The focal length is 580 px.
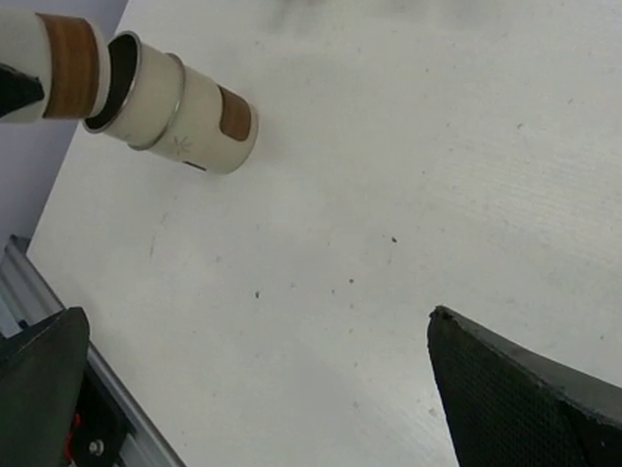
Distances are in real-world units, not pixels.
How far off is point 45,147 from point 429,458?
624 millimetres

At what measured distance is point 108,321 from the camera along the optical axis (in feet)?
1.818

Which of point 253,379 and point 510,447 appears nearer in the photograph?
point 510,447

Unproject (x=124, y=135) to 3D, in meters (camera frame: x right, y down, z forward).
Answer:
(-0.132, -0.070, 0.403)

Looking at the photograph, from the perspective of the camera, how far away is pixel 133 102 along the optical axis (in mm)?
386

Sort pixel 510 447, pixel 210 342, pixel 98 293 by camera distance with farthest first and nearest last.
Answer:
pixel 98 293, pixel 210 342, pixel 510 447

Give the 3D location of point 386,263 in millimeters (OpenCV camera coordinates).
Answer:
(45, 19, 362)

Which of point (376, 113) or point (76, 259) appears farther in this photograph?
point (76, 259)

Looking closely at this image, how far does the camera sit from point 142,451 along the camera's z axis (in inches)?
18.58

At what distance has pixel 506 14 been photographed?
1.142 ft

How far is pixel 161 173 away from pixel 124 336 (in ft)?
0.519

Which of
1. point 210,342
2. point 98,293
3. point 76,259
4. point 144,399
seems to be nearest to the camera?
point 210,342

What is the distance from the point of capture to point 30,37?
1.081 ft

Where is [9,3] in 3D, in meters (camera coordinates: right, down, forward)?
(-0.350, -0.267, 0.642)

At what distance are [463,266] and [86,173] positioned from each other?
486mm

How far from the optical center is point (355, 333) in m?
0.364

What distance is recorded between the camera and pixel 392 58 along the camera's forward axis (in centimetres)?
39.7

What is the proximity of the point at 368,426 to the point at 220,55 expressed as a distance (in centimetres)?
35.5

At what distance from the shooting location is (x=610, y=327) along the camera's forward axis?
275mm

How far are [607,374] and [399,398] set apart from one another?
10.9 cm

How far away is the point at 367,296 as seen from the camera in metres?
0.364

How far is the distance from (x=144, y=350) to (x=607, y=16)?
418 mm
